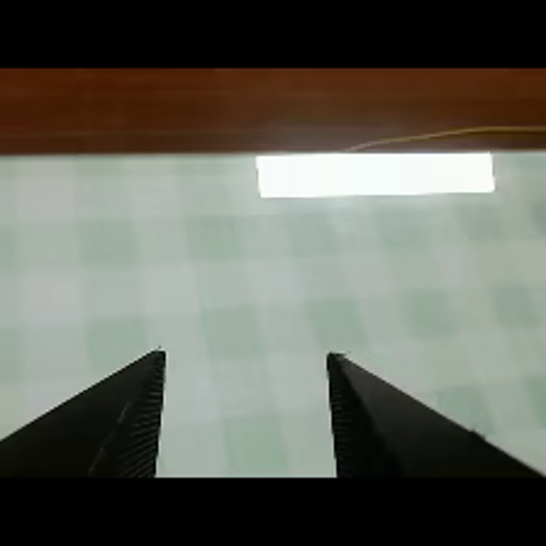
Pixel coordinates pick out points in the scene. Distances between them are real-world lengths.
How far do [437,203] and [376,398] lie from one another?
16.78 inches

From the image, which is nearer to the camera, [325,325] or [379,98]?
[325,325]

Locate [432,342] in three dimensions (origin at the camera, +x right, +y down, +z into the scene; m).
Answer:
(0.131, 0.044, 0.432)

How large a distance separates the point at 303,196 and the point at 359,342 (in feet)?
0.406

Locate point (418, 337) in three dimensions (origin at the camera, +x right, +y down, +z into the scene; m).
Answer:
(0.120, 0.040, 0.431)

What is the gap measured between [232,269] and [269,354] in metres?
0.067

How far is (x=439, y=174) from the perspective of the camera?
0.503 meters

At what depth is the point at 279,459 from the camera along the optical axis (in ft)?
1.216

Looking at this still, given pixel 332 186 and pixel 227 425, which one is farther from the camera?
pixel 332 186

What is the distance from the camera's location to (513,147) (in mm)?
539

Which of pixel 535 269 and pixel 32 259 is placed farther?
pixel 535 269

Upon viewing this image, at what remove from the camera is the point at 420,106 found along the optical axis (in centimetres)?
53.3

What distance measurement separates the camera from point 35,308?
1.223 feet

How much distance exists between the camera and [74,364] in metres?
0.365

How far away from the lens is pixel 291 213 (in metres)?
0.450

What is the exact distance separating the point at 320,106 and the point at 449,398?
26.4 cm

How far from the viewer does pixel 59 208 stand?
0.403 metres

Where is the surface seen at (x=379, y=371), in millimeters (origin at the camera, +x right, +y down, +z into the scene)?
(88, 63, 412)

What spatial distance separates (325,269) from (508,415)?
168mm

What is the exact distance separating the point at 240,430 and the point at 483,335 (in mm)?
204

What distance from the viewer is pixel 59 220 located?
0.400m
